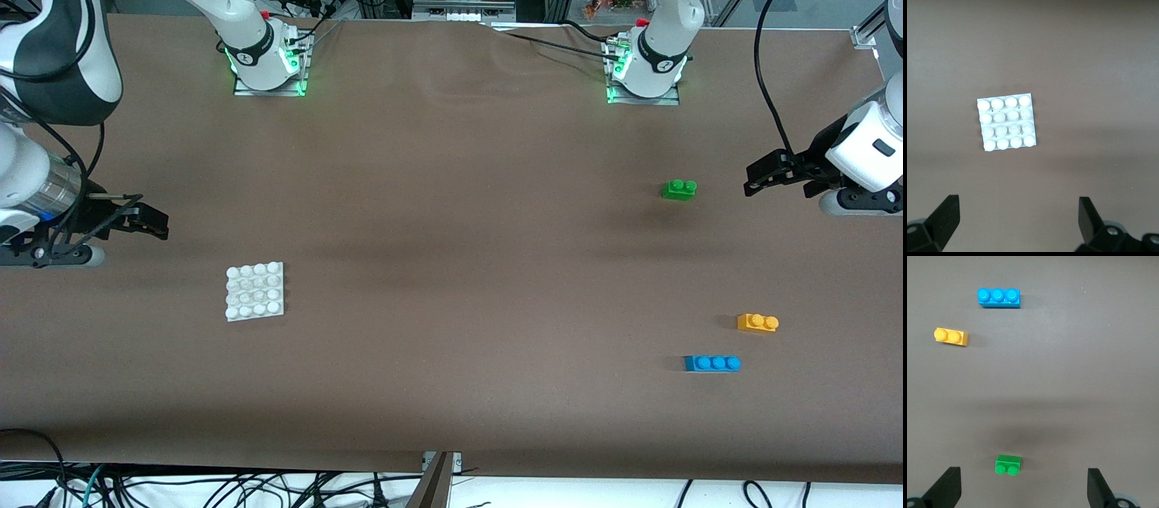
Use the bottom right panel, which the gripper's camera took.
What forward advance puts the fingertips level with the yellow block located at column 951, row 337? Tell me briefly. Approx. 33.7 cm.
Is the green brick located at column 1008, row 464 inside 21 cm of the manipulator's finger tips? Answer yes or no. no
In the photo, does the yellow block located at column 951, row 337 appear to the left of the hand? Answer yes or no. yes
